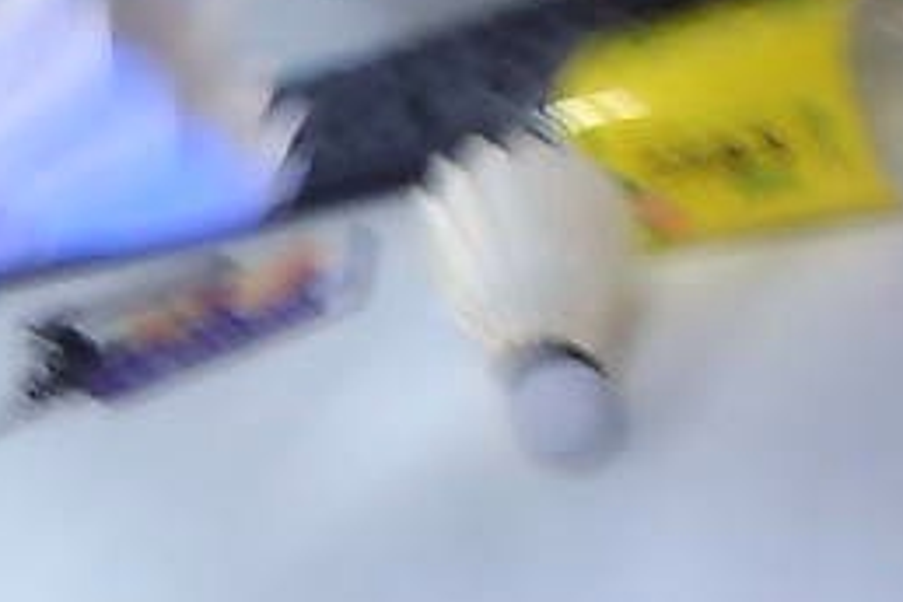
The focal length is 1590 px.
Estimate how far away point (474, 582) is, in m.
0.374
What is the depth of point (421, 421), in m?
0.458
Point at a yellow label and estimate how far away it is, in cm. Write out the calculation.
Location: (722, 110)
Endpoints: (716, 4), (751, 229)
Span in pixels = √((751 − 716)² + (229 − 4)²) = 228 px
Actual span ≈ 6.2 cm
Distance from the camera = focal length × actual span / span in pixels = 1590 × 6.2 / 228 = 43.2 cm
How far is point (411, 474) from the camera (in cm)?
43.5
